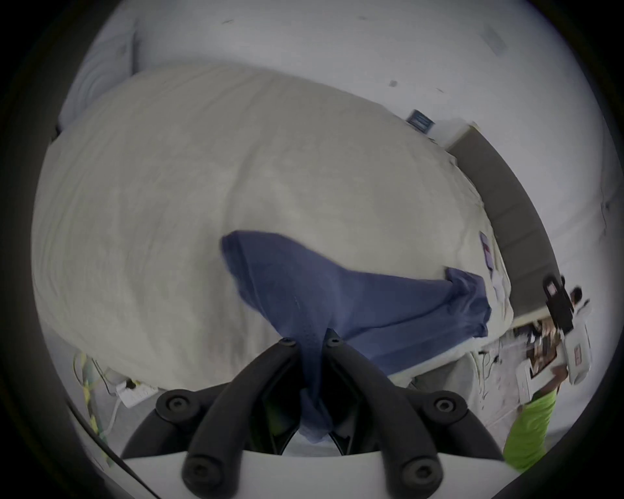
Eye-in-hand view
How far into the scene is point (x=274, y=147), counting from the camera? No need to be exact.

~33 cm.

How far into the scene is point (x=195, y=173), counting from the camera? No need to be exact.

~25 cm.

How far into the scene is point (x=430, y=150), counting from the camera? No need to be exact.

~73 cm.

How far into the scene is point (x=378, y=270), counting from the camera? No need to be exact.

~30 cm.

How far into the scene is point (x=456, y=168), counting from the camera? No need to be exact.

~76 cm.

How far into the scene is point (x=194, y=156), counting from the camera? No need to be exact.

~26 cm.

